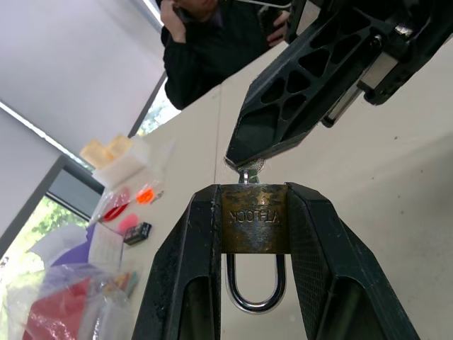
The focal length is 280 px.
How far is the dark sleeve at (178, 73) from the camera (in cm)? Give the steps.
Physical size ≈ 13.2 cm
Edges: (167, 78), (200, 65)
Size in the image = √((200 - 167)² + (78 - 65)²) = 35 px
Distance from the camera = focal length · physical size / size in the image = 280 · 13.2 / 35 = 105.6 cm
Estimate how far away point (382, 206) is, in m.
0.247
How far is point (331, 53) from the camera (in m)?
0.100
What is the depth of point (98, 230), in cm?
44.1
